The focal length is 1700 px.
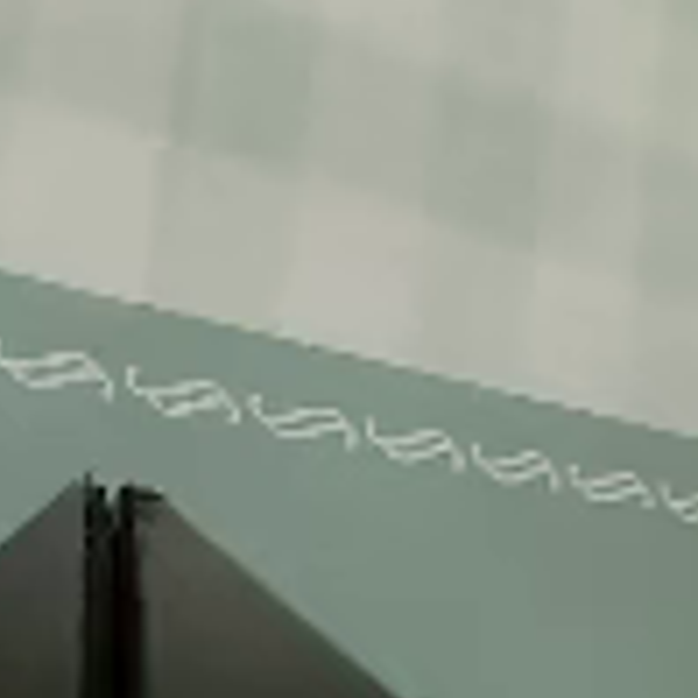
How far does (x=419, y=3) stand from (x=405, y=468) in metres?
0.12

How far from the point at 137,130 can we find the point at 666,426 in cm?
18.5

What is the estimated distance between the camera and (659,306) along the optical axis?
486mm

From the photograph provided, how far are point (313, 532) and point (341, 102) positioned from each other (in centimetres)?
10.6

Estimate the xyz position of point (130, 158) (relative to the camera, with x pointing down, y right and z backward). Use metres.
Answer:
(-0.043, -0.049, -0.381)

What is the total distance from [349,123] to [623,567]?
146mm

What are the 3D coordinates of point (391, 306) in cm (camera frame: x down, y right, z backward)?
(-1.1, 1.0, -42.7)

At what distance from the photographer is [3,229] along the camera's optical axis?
14.19 inches

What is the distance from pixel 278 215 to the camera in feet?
1.33

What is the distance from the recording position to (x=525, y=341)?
45.4 cm

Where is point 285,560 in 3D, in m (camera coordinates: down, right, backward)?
(0.050, -0.015, -0.403)

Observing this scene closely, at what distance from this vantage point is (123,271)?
379 millimetres

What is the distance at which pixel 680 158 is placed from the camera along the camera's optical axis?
49.4cm

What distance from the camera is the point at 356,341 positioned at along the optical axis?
419mm

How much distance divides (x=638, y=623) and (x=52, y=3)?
0.764ft

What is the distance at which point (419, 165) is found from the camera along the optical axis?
43.4 cm

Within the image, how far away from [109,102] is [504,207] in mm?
121

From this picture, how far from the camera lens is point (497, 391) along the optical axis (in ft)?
1.47
